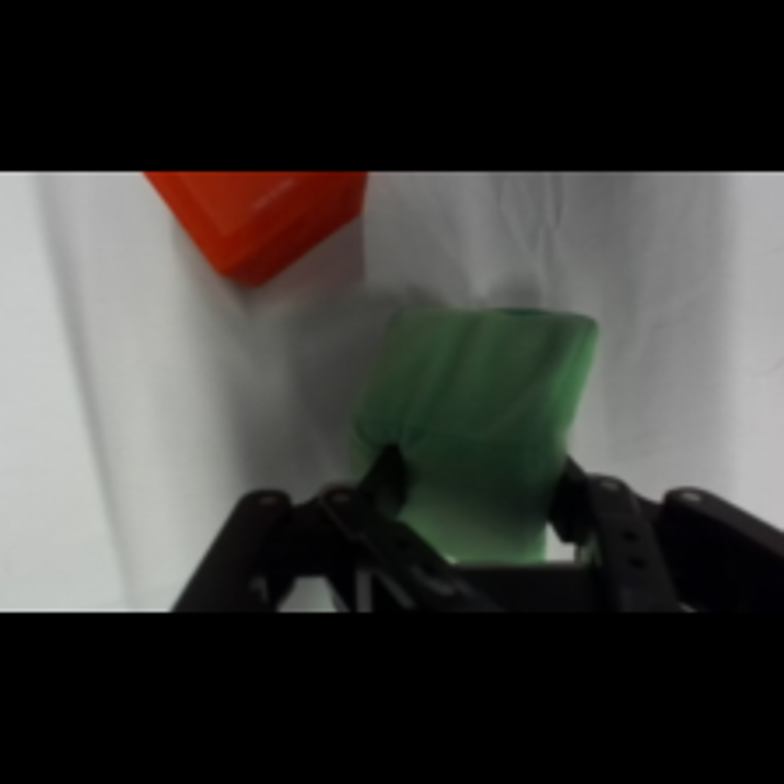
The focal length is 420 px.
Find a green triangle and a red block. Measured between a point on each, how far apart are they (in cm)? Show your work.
Green triangle: at (481, 393), depth ≈ 13.1 cm
Red block: at (260, 218), depth ≈ 11.9 cm
Offset in the image plane ≈ 8.1 cm
Depth offset = 13.1 − 11.9 = 1.2 cm
Straight-line distance = √(offset in the image plane² + depth offset²) = √(8.1² + 1.2²) = 8.2 cm
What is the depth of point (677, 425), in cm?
19.4
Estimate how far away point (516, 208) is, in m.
0.174
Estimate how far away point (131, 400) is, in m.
0.172
